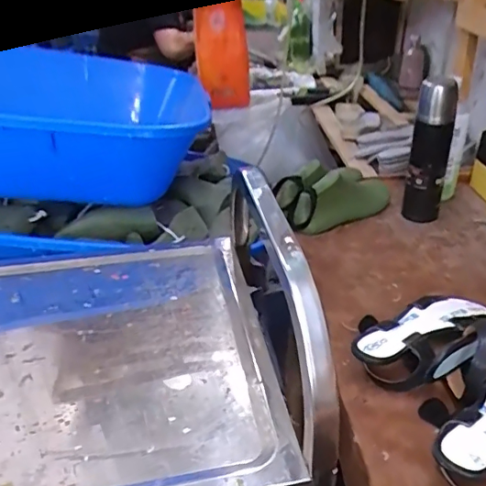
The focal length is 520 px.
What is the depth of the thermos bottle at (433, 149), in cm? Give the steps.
Endpoints: (443, 75), (418, 222)
Real span ≈ 26.4 cm
Span in pixels = √((443 - 418)² + (222 - 75)²) = 149 px
Distance = focal length × real span / span in pixels = 520 × 26.4 / 149 = 92.1 cm
